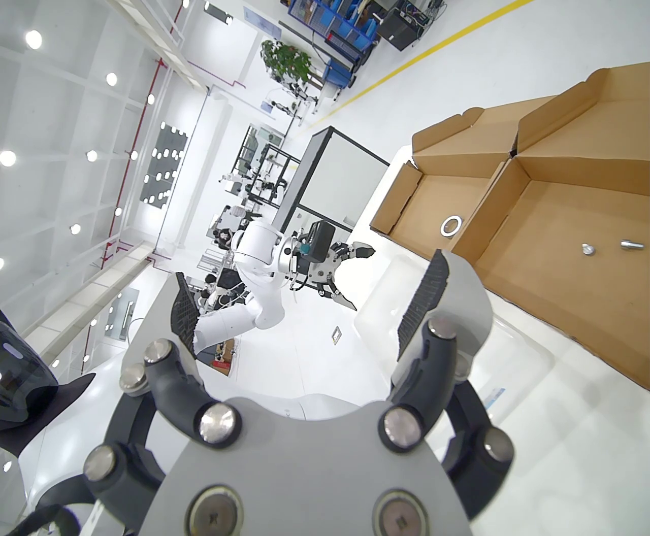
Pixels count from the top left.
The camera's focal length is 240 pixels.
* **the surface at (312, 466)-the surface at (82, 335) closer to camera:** the surface at (312, 466)
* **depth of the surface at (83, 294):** 463 cm
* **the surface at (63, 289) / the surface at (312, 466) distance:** 637 cm
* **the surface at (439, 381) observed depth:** 6 cm
